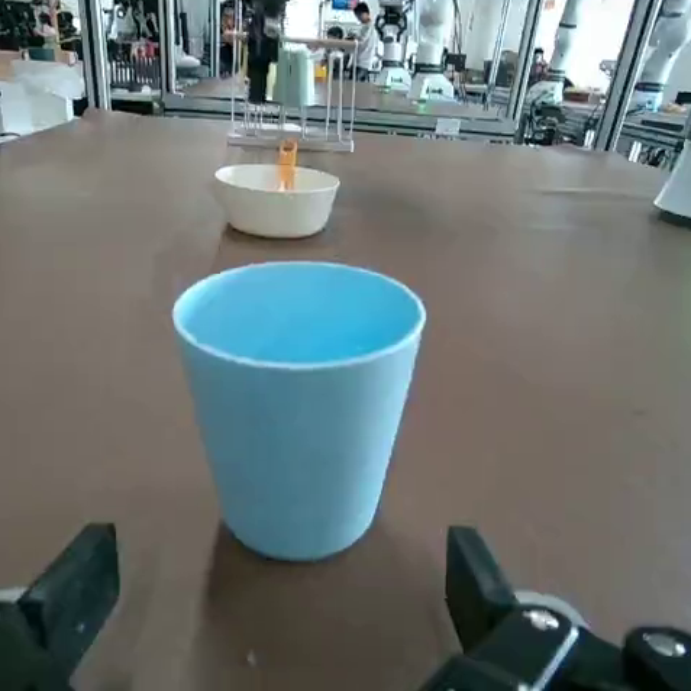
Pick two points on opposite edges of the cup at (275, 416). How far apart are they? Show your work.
Real size ≈ 10.1 cm
Opposite edges: (245, 544), (312, 262)
Apparent size = √((312 - 245)² + (544 - 262)²) = 290 px
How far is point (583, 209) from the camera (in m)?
0.733
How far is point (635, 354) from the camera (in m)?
0.358
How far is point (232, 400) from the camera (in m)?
0.152
